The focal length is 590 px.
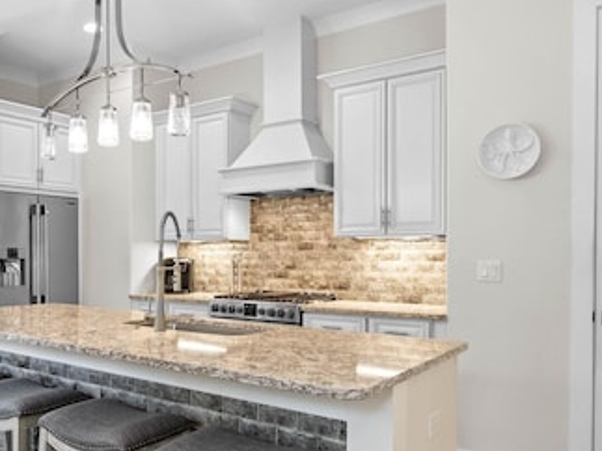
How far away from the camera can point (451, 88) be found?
11.9 feet

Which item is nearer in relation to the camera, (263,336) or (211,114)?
(263,336)

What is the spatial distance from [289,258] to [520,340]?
2.07 m

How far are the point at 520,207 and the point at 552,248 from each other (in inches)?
10.2

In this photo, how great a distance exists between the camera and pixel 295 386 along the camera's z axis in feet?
5.25

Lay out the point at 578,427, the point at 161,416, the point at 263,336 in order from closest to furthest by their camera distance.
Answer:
1. the point at 161,416
2. the point at 263,336
3. the point at 578,427

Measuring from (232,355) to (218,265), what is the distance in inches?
135

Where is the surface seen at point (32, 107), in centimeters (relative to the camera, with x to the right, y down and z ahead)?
(-249, -111, 524)

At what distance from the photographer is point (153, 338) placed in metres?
2.24

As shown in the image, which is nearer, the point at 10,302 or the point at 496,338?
the point at 496,338

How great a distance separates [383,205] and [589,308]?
141cm

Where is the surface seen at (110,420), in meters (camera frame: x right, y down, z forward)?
(-0.66, 0.68, 1.95)

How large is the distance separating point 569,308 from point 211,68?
3.43 m

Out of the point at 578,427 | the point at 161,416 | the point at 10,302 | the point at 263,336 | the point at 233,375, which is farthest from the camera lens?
the point at 10,302

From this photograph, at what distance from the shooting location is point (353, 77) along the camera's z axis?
168 inches

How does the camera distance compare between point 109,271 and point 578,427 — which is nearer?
point 578,427

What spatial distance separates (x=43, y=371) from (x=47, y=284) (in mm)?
2469

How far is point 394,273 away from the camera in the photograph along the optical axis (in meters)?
4.52

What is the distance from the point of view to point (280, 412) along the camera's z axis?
1.99m

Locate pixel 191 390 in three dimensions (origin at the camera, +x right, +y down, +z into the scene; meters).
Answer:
(-0.42, 0.62, 2.18)

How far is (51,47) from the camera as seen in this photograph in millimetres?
4842

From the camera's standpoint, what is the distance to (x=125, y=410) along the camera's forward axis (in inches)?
81.2

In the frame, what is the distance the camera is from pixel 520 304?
3363mm
